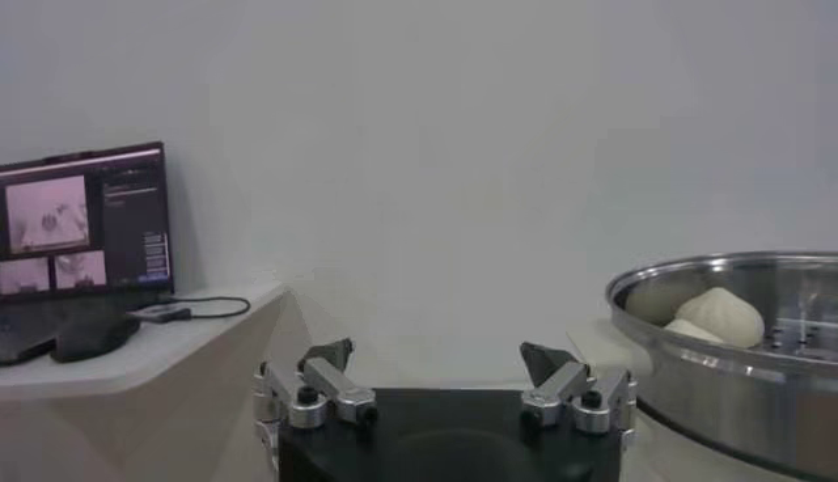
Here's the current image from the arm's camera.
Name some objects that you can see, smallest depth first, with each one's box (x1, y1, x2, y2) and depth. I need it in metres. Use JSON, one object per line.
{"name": "metal steamer pot", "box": [606, 251, 838, 481], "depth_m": 0.250}
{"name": "white steamed bun", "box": [676, 288, 765, 348], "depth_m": 0.416}
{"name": "white steamed bun", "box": [665, 320, 724, 343], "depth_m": 0.429}
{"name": "black computer mouse", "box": [51, 314, 140, 363], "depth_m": 0.461}
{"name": "black laptop", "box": [0, 143, 174, 364], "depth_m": 0.738}

